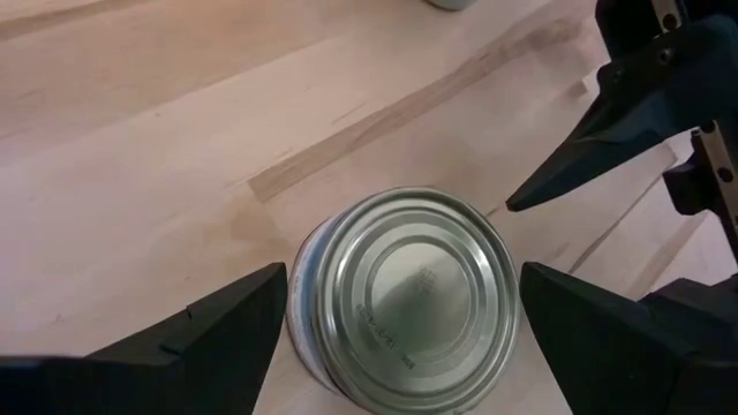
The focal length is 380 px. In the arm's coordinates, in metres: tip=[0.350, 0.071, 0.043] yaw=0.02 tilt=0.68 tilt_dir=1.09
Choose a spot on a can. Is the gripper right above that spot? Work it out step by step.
Can: pixel (403, 296)
Where the gripper would land: (386, 278)
Offset right in the image ~ 0.006 m
Offset up in the image ~ -0.006 m
Image right, in the arm's axes = (cos(yaw), sin(yaw)) = (cos(0.02), sin(0.02)) = (1.000, 0.020)
Image up, in the arm's axes = (-sin(yaw), cos(yaw)) = (-0.020, 1.000)
Move = offset right * image right + offset up * image up = 0.006 * (1.000, 0.020) + (-0.006) * (-0.020, 1.000) = (0.006, -0.006) m
Target = tip + move = (0.350, 0.071) + (0.006, -0.006) = (0.356, 0.065) m
Distance to move = sqrt(0.006**2 + (-0.006)**2) = 0.008 m
Lined up (within 0.02 m)? 0.008 < 0.02, so yes
